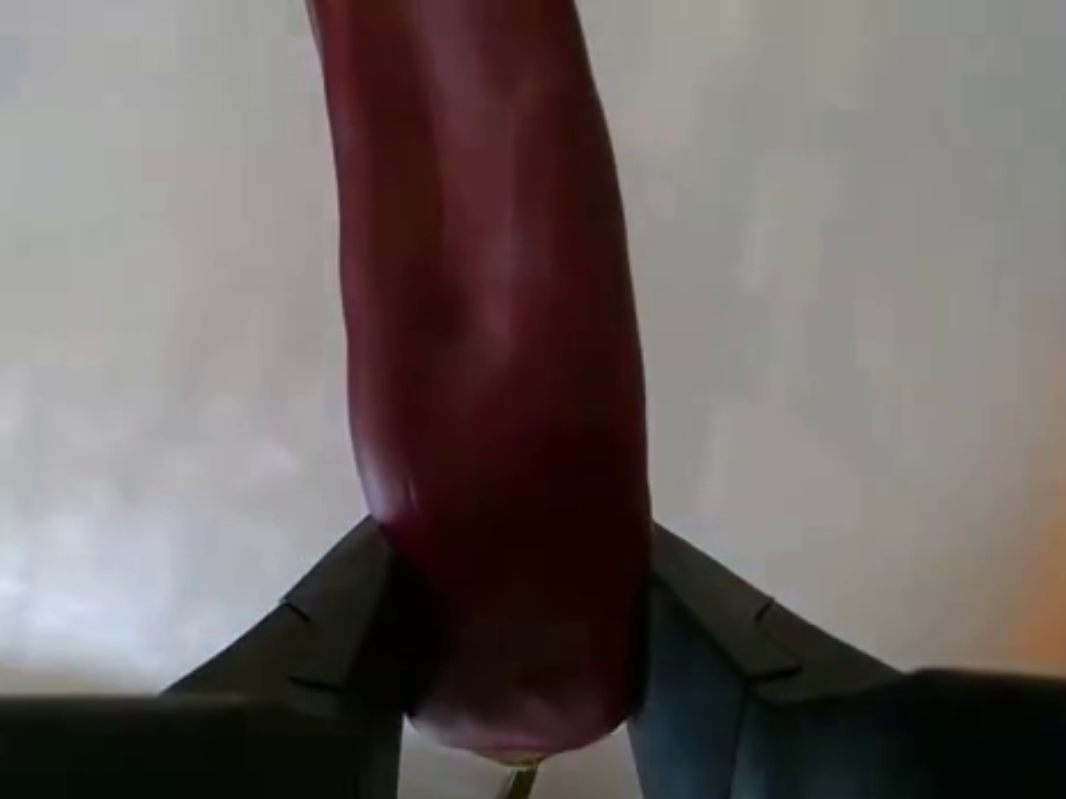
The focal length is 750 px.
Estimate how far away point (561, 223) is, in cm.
7.5
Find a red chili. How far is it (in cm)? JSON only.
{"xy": [488, 288], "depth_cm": 7.8}
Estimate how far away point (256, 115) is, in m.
0.21
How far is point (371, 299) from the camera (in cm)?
8.0
